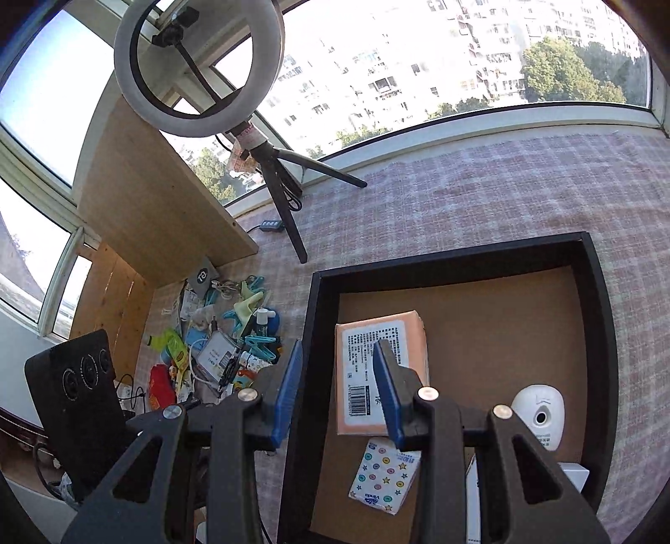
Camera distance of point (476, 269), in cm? Around 24.0 cm
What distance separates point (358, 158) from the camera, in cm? Around 43.5 cm
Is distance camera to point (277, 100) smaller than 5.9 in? No
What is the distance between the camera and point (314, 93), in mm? Around 352 mm
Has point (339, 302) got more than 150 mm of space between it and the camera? Yes
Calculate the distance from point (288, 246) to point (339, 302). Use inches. Around 6.5 in
